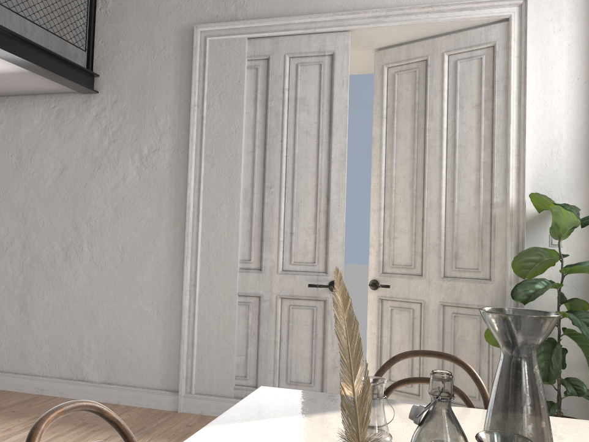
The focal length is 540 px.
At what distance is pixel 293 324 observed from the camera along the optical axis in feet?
12.8

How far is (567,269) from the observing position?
9.93 ft

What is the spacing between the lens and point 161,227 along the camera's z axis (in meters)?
4.20

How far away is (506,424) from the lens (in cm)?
79

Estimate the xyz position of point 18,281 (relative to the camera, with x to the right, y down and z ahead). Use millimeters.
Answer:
(-2301, 507, 4538)

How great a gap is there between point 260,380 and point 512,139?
7.89ft

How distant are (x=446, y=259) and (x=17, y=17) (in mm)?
4098

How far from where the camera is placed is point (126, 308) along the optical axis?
4.25 m

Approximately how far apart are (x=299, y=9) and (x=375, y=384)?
3.51 metres

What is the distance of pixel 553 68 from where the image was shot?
3494 millimetres

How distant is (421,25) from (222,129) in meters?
1.61

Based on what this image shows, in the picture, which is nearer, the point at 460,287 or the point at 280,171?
the point at 460,287

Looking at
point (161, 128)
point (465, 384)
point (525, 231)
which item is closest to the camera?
point (525, 231)

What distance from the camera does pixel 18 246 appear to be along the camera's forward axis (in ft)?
14.9

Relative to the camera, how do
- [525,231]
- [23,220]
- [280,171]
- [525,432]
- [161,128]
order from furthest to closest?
1. [23,220]
2. [161,128]
3. [280,171]
4. [525,231]
5. [525,432]

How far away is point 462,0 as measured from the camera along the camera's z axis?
3.68 metres

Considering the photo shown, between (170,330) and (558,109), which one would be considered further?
(170,330)

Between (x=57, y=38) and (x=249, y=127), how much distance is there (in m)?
1.90

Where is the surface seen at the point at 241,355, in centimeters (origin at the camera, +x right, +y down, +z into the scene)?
(-39, 99, 401)

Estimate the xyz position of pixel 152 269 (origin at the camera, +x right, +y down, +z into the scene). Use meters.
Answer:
(-1.09, 0.38, 4.20)

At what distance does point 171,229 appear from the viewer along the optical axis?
4.18 meters

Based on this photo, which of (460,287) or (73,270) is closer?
(460,287)

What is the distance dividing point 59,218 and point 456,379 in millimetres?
3311
